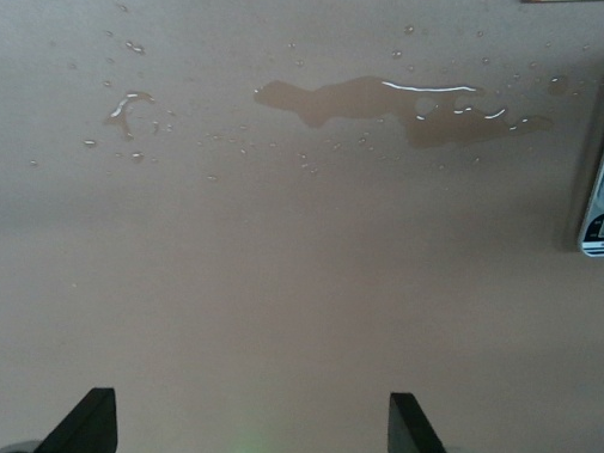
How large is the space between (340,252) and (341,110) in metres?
0.15

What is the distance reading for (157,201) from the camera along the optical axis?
0.44 meters

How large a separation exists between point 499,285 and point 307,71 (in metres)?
0.31

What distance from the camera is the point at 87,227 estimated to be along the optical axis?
44.9cm

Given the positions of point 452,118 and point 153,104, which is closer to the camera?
point 153,104

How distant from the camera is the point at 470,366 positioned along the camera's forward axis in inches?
22.36

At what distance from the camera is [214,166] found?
1.425ft

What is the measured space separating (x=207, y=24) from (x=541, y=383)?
0.57 meters

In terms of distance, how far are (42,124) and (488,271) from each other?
1.534 ft

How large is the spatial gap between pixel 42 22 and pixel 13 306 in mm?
294

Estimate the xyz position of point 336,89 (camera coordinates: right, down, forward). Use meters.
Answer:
(0.030, -0.121, 0.413)

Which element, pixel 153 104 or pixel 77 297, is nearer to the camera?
pixel 153 104

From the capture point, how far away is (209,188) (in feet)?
1.45

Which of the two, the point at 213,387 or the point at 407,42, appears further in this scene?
the point at 213,387

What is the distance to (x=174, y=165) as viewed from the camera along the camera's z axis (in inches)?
16.95

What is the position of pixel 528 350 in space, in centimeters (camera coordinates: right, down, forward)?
(27.3, 15.1, 56.4)

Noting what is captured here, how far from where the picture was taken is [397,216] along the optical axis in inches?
18.61

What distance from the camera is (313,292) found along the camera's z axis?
504 mm

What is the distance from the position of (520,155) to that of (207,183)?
0.989ft

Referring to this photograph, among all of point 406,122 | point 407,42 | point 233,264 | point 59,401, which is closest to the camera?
point 407,42

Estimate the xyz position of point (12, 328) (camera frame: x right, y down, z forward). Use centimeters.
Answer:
(-32.1, 11.2, 49.3)

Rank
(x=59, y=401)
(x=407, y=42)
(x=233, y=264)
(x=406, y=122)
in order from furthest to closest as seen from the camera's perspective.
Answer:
1. (x=59, y=401)
2. (x=233, y=264)
3. (x=406, y=122)
4. (x=407, y=42)

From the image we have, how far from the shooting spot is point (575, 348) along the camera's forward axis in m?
0.57
